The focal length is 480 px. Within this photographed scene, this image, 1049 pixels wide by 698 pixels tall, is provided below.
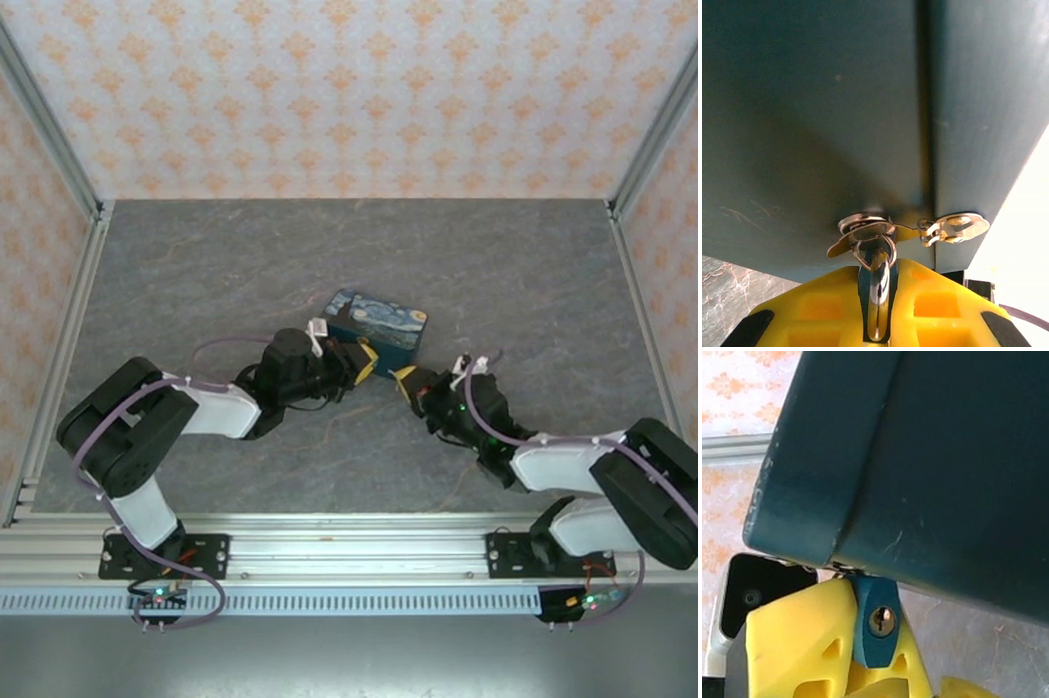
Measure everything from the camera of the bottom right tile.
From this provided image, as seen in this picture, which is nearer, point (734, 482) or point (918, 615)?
point (918, 615)

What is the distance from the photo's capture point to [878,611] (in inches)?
5.28

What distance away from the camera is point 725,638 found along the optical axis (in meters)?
0.21

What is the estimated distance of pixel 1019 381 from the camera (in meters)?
0.09

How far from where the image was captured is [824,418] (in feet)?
0.29

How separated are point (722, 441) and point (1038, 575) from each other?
0.83 m

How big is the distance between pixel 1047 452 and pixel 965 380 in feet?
0.07

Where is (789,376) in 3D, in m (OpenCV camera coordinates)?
(-0.129, -0.226, 0.746)

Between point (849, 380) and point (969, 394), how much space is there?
2.3 cm

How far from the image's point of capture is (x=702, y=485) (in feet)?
2.79

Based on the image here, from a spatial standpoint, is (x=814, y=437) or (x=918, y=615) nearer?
(x=814, y=437)

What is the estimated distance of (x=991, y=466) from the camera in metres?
0.09

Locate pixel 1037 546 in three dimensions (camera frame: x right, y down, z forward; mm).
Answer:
(32, 4, 93)

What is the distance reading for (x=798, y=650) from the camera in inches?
5.14

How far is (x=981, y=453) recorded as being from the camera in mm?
91

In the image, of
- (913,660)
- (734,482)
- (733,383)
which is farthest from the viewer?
(734,482)

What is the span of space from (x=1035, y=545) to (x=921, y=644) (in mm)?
367

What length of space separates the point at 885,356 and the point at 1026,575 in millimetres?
50

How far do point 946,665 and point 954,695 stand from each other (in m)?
0.31

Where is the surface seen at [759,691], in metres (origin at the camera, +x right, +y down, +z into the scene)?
(-0.030, 0.043, 0.128)

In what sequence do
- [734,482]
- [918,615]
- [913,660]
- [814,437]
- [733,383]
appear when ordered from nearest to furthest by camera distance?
[814,437], [913,660], [918,615], [733,383], [734,482]

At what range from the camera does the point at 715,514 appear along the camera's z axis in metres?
0.83

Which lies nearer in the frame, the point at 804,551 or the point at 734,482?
the point at 804,551
